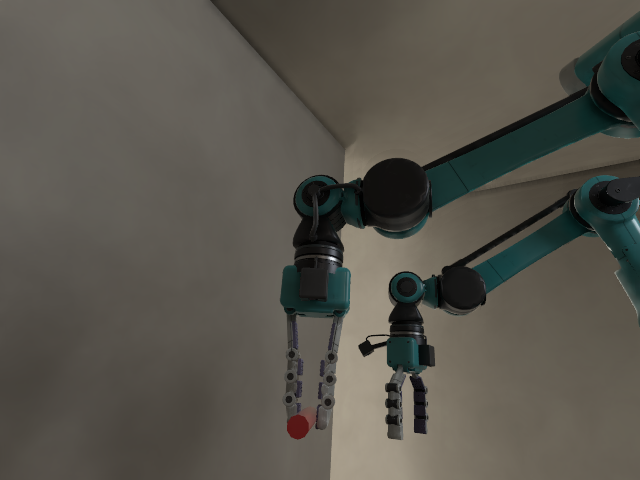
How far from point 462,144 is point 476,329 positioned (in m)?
1.063

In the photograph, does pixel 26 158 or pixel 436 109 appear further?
pixel 436 109

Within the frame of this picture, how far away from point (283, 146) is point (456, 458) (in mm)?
1866

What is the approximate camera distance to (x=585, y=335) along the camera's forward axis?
1.894 meters

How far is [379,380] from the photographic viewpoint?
237.5cm

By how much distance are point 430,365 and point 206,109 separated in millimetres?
1046

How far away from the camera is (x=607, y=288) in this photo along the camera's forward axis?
1.912 metres

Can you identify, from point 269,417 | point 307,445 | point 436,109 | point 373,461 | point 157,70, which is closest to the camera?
point 157,70

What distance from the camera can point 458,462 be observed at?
1.999 meters

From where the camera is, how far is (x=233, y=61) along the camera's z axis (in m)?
1.388

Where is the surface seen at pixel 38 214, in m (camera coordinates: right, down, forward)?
(-0.590, -0.053, 0.779)

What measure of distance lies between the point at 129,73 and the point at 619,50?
1065 millimetres

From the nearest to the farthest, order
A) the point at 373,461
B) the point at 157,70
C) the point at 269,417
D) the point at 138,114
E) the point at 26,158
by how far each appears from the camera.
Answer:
1. the point at 26,158
2. the point at 138,114
3. the point at 157,70
4. the point at 269,417
5. the point at 373,461

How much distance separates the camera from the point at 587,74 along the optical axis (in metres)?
0.713

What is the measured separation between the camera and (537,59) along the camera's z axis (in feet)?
4.825

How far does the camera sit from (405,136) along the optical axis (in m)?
1.971

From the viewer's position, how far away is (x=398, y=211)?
0.435 metres

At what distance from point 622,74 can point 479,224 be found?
2.062 meters

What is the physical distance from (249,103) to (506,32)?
3.252 ft

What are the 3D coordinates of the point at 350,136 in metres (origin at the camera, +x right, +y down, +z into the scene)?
(0.164, -0.557, 2.001)

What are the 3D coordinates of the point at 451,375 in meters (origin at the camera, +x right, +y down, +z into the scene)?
(0.765, 0.789, 2.162)

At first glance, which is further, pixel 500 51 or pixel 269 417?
pixel 500 51

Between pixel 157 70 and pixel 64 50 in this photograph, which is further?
pixel 157 70
